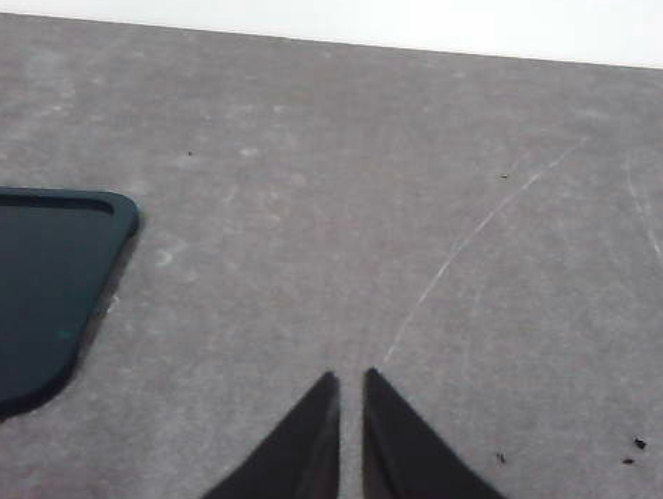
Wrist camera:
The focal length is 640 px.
Estimate how far from the lens the spot at 101,316 is. Use centimeters.
=> It's 30.6 cm away.
Estimate how far from the lens the spot at 428,57 is. Use centimeters.
=> It's 67.9 cm away.
Estimate how far from the lens the spot at 473,229 is. Use centimeters.
=> It's 39.9 cm away.
